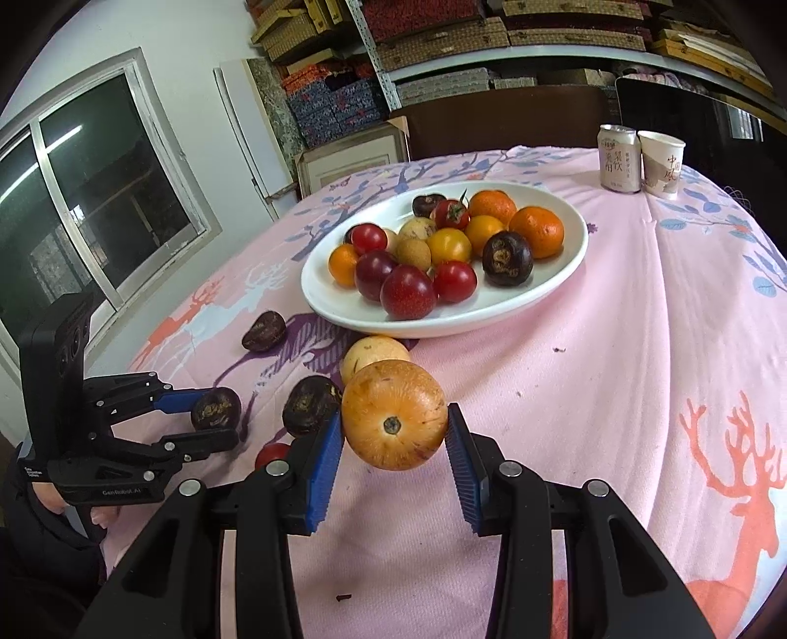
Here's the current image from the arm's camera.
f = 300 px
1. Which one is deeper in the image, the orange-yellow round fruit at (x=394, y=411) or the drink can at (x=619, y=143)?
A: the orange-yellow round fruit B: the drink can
B
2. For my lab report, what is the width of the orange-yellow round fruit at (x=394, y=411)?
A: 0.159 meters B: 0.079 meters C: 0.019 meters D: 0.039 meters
D
